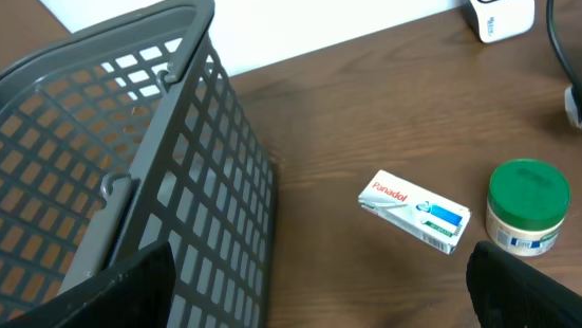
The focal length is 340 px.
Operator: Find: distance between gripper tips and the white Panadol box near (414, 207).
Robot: 12.6 in
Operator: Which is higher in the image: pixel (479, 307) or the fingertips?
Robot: the fingertips
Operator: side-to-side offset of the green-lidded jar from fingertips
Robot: right 7.4 in
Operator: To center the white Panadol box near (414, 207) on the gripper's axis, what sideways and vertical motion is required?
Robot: right 4.2 in, down 6.8 in
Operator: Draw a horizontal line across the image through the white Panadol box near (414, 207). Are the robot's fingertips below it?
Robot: yes
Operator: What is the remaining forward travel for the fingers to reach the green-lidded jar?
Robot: 7.4 in
